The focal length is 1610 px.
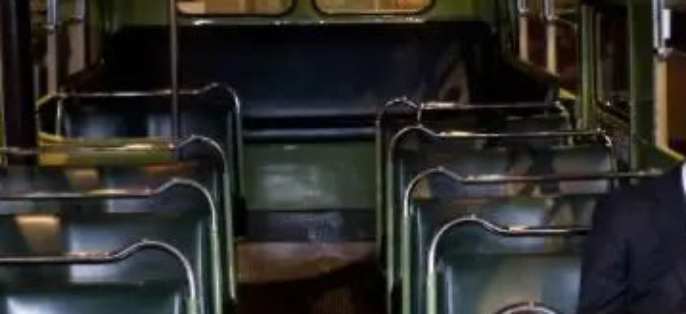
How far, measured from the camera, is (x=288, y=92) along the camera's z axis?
356 inches

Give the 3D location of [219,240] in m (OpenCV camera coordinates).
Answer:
(-0.36, 0.24, 4.67)

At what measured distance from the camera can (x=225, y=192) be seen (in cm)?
568

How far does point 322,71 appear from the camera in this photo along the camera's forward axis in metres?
8.97

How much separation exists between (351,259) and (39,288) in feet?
15.2

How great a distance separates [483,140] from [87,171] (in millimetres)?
1690

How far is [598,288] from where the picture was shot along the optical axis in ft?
10.5

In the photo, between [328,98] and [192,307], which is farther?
[328,98]

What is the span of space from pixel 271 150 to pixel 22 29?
273 centimetres

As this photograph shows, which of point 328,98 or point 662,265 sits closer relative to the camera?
point 662,265

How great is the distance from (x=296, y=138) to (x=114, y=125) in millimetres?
1565

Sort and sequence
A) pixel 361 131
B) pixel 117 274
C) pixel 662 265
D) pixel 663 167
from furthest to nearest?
1. pixel 361 131
2. pixel 663 167
3. pixel 117 274
4. pixel 662 265

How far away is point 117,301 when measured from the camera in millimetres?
3327

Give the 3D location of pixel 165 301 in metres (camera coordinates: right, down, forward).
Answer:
(-0.36, 0.30, 3.32)

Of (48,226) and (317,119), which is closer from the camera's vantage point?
(48,226)

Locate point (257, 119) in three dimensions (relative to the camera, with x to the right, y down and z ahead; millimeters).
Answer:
(-471, -207, 8931)

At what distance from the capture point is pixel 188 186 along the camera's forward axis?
496 centimetres

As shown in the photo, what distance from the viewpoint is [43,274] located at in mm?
4203

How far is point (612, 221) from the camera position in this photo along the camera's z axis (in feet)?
10.5

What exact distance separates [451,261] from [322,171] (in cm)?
484

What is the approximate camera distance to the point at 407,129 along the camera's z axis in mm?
5946

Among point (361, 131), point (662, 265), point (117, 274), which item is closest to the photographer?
point (662, 265)

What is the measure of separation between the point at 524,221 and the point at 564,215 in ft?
0.38
